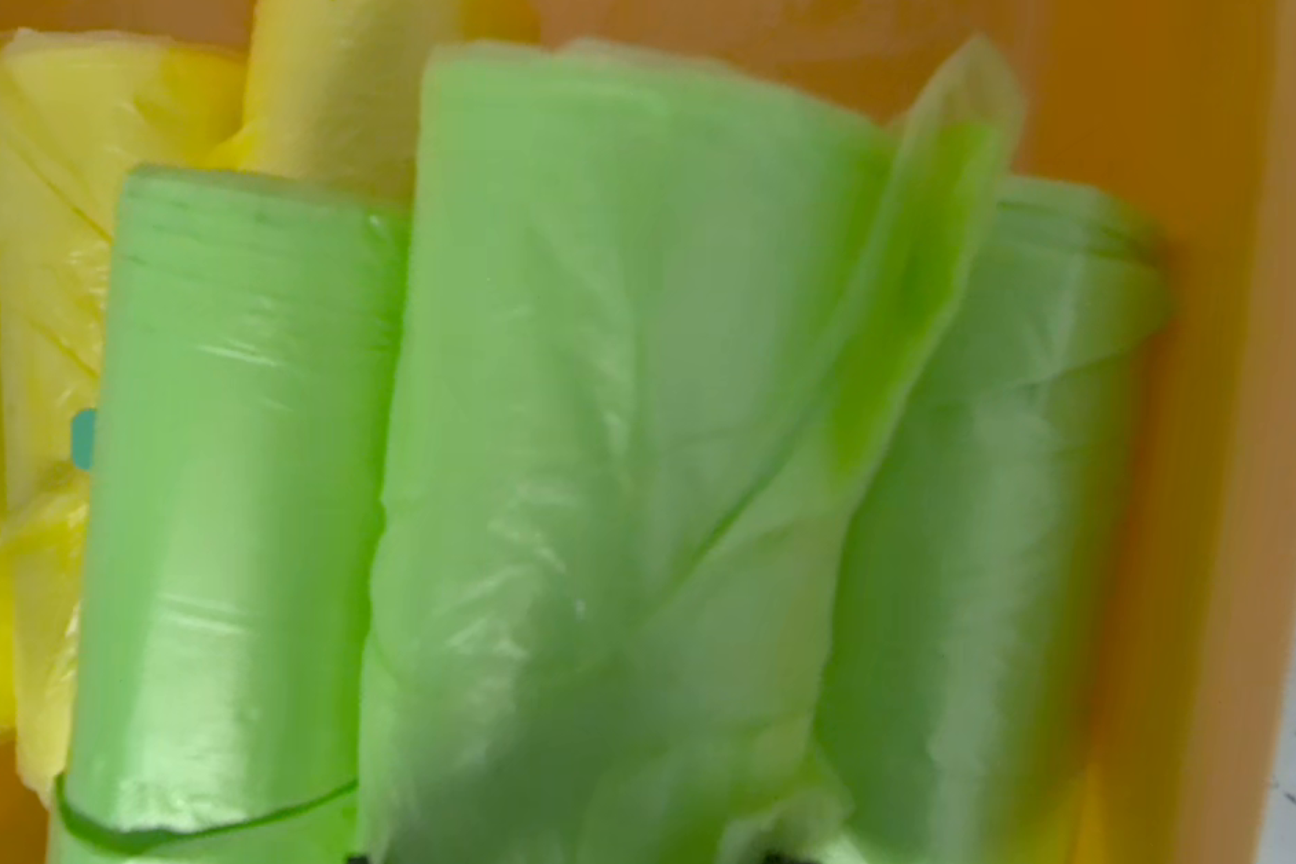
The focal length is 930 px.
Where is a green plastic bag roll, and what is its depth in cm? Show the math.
Pixel: (257, 270)
Opposite edges: (200, 830), (267, 179)
Size in the image = √((267 − 200)² + (830 − 179)²) = 654 px
Actual size ≈ 6.9 cm
Depth = focal length × actual size / size in the image = 930 × 6.9 / 654 = 9.8 cm
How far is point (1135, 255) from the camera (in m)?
0.098
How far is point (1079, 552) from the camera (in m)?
0.102
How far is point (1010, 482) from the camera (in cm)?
10.1
